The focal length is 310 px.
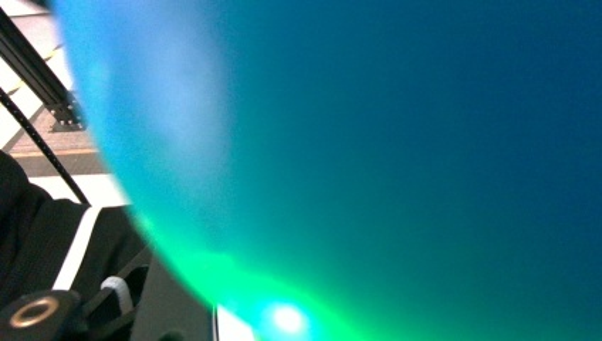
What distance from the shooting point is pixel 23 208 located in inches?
11.93

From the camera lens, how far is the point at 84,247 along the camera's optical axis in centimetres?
31.2

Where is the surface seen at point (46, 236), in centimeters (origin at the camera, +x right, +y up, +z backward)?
(-25.0, -6.6, -30.1)

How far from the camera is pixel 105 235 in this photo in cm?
33.3

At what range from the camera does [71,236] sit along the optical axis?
12.44 inches

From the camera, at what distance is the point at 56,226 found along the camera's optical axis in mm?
314

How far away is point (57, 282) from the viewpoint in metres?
0.279

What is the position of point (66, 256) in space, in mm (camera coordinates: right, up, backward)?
(-229, -84, -298)

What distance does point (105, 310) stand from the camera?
0.234 feet

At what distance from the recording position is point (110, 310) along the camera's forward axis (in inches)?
2.86

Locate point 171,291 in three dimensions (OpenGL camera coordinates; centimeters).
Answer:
(-2.8, -2.6, -6.5)

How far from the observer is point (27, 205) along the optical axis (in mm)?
308
